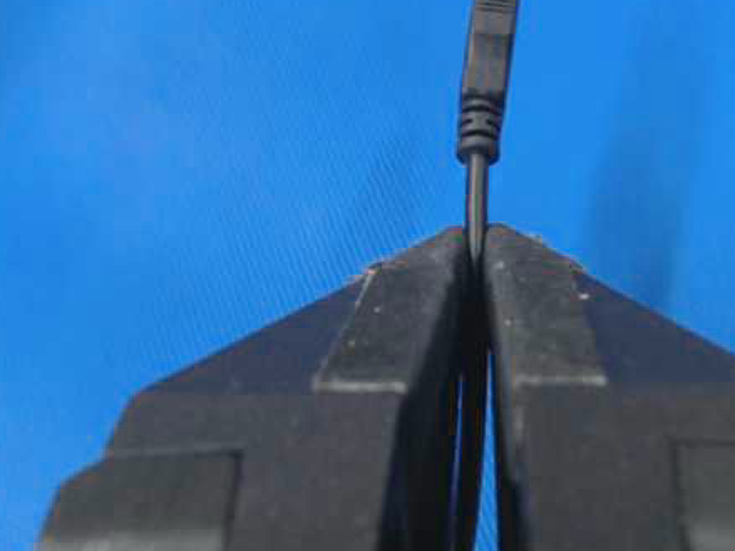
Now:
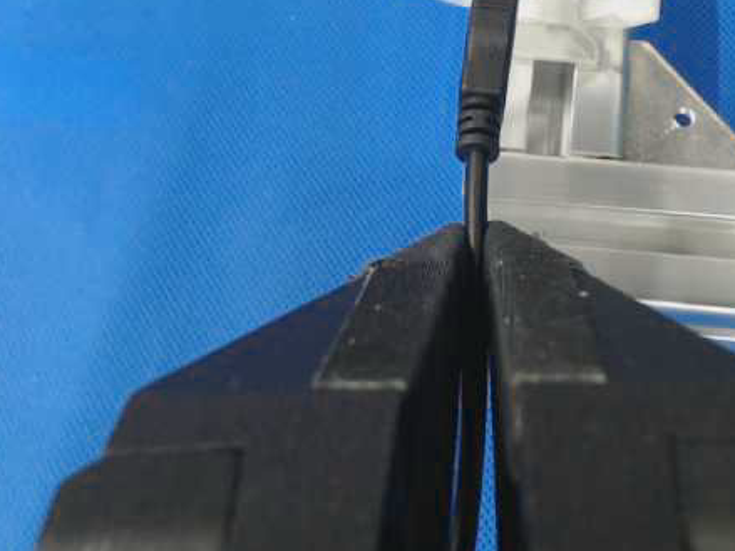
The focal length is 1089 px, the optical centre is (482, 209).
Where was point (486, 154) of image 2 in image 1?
moved
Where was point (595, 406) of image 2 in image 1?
on the gripper
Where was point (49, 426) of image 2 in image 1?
out of view
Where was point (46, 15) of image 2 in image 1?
out of view
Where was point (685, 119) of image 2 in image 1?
out of view
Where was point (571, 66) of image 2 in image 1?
out of view
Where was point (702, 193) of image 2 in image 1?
out of view
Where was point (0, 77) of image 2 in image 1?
out of view
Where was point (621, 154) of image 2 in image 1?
out of view
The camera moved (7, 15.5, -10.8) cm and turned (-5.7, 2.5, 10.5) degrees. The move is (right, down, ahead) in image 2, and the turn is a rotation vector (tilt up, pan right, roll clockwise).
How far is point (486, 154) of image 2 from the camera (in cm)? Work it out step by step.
In image 1: it moved, so can't triangulate
Depth by eye ≈ 16.4 cm
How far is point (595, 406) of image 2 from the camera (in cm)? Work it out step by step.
In image 1: it moves with the camera, so can't triangulate
Depth by eye ≈ 8.0 cm
